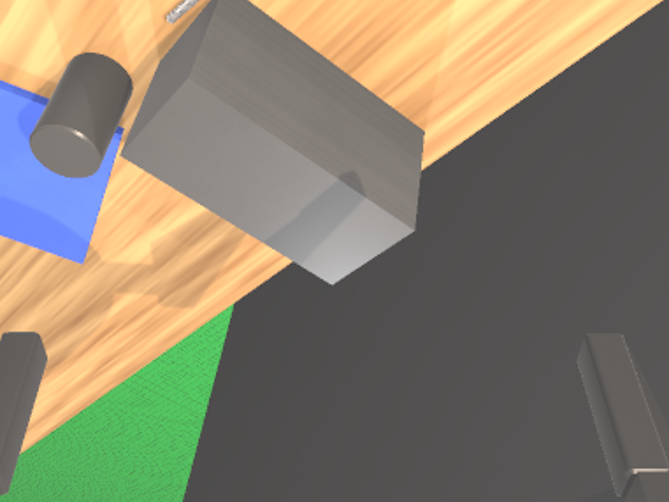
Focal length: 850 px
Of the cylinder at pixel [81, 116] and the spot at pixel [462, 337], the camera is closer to the cylinder at pixel [81, 116].
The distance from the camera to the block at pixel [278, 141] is 23.5 cm.
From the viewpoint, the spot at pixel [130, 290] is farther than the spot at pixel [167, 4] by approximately 12.0 cm.
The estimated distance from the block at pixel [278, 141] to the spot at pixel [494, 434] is 42.9 cm.
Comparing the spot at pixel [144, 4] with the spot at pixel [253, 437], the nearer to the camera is the spot at pixel [144, 4].
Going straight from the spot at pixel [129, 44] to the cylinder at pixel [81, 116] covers 3.2 cm.
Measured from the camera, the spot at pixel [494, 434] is 61.1 cm away.
